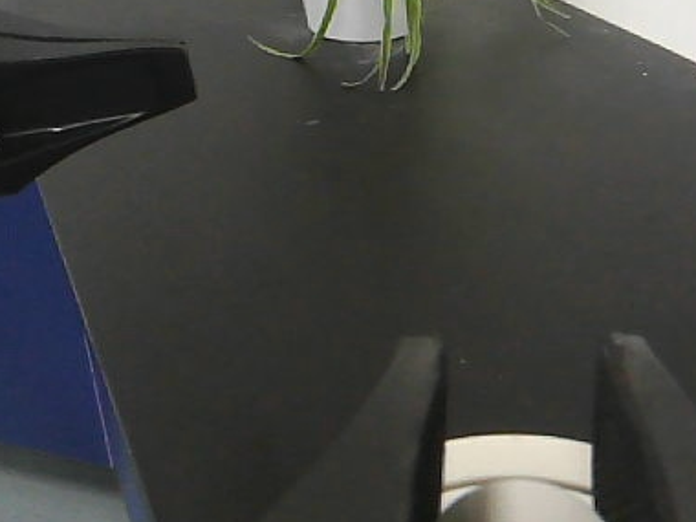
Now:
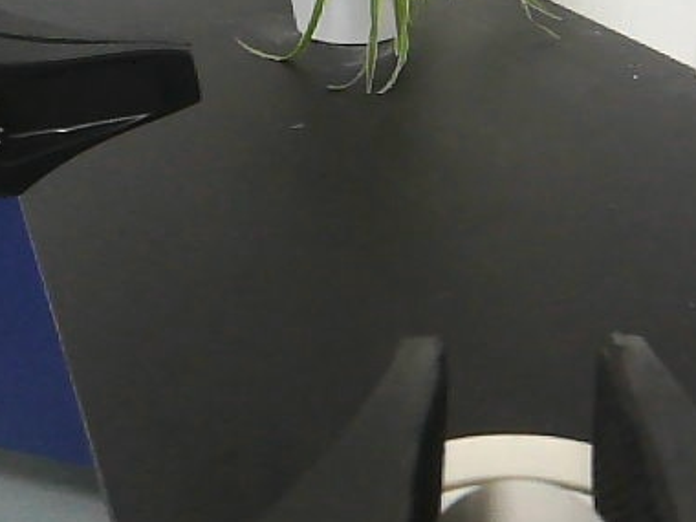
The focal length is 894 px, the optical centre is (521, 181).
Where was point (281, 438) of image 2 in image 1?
[302, 424]
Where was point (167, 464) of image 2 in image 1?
[192, 449]
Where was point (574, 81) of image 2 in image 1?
[584, 78]
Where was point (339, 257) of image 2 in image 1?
[356, 249]
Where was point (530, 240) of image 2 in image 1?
[543, 233]
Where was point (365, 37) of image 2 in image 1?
[378, 35]
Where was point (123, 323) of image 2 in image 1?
[145, 313]
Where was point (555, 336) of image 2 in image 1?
[570, 326]
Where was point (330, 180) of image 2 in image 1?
[345, 174]
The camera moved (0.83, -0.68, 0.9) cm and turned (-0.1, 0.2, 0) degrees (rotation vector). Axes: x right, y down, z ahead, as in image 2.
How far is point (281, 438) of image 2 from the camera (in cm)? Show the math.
Match in image 1: (302, 424)
Lens distortion: small
With the camera's turn undone = (302, 424) rotated by (0.1, -0.2, 0) degrees = (299, 423)
Shift in x = 299 - 281 = 18 px
Pixels from centre = 299 - 521 = -222 px
Depth = (focal length · move right - pixels from centre · move ahead) / shift = (894 · 0.83 - (-222) · 0.9) / 18 = (742.02 - (-199.8)) / 18 = 941.82 / 18 = 52.3 cm
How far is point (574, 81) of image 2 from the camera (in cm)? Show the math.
Match in image 1: (584, 78)
Lens distortion: small
With the camera's turn undone = (584, 78) rotated by (0.1, -0.2, 0) degrees = (581, 76)
Shift in x = 581 - 574 = 7 px, too small to triangulate
Depth by eye ≈ 105.0 cm
